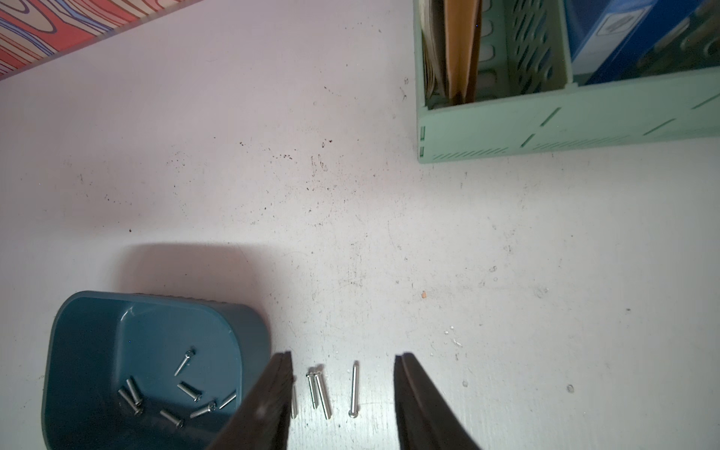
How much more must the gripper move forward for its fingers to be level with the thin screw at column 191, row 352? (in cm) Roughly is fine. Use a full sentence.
The forward offset of the thin screw at column 191, row 352 from the gripper's fingertips along the gripper's pointing direction is 14 cm.
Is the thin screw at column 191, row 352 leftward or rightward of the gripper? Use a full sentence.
In this image, the thin screw at column 191, row 352 sits on the gripper's left.
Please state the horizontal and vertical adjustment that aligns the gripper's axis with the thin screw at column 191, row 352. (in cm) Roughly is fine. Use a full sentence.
The in-plane displacement from the gripper axis to the thin screw at column 191, row 352 amounts to 18 cm to the left and 17 cm down.
